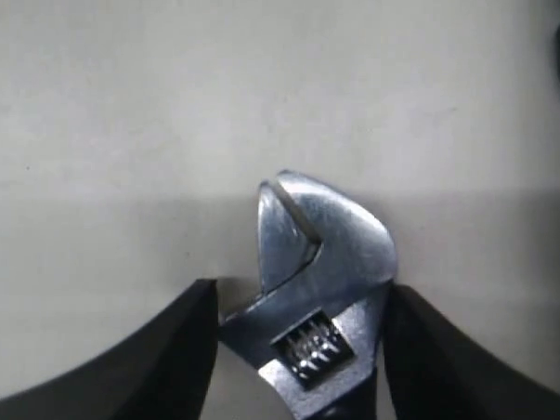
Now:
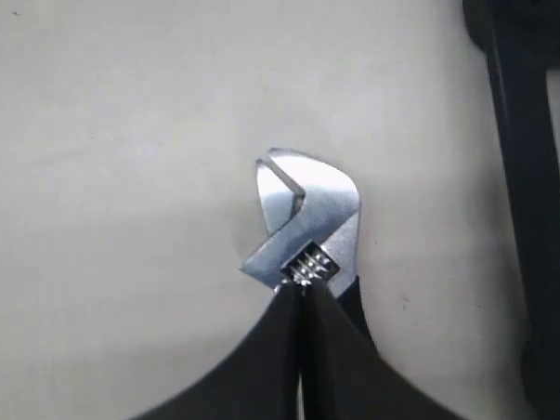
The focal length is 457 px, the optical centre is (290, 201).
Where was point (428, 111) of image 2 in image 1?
[507, 177]
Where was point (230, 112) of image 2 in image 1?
[234, 146]
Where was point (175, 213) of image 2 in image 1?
[140, 277]
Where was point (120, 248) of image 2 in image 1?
[55, 318]
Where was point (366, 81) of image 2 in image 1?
[427, 126]
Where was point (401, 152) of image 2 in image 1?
[464, 230]
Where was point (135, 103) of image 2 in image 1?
[102, 118]
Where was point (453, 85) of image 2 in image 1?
[546, 147]
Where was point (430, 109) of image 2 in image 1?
[510, 175]
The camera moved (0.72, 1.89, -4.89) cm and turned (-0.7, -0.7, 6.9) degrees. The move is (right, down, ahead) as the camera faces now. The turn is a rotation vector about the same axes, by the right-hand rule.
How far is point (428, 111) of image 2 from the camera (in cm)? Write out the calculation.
Match in image 1: (507, 177)
Lens distortion: small
Without the rotation = (507, 177) rotated by (0.7, 0.7, -6.9) degrees = (509, 145)
Disparity in x = 509 - 428 = 81 px
Pixels from centre = 509 - 290 = 219 px
Depth = (focal length · move right - pixels from centre · move ahead) / disparity = (457 · 0.72 - 219 · (-4.89)) / 81 = (329.04 - (-1070.91)) / 81 = 1399.95 / 81 = 17.3 cm
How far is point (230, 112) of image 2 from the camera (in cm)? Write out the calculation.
Match in image 1: (234, 146)
Lens distortion: small
Without the rotation = (234, 146) rotated by (0.7, 0.7, -6.9) degrees = (233, 147)
Disparity in y = 147 - 112 = 35 px
Pixels from centre = 147 - 201 = -54 px
Depth = (focal length · move down - pixels from centre · move ahead) / disparity = (457 · 1.89 - (-54) · (-4.89)) / 35 = (863.73 - 264.06) / 35 = 599.67 / 35 = 17.1 cm
